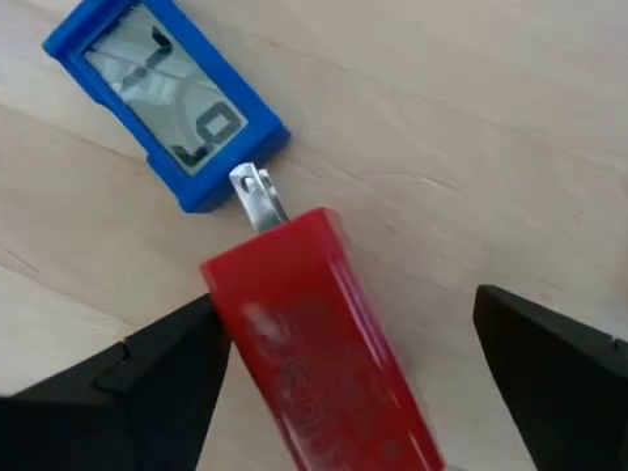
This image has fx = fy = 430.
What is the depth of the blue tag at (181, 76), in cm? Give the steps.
Actual size ≈ 3.3 cm
Edges: (125, 127), (214, 47)
Apparent size = √((214 - 125)² + (127 - 47)²) = 120 px
Distance = focal length · actual size / apparent size = 430 · 3.3 / 120 = 11.8 cm
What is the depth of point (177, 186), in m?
0.12
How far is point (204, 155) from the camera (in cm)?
11.7
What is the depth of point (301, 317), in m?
0.09
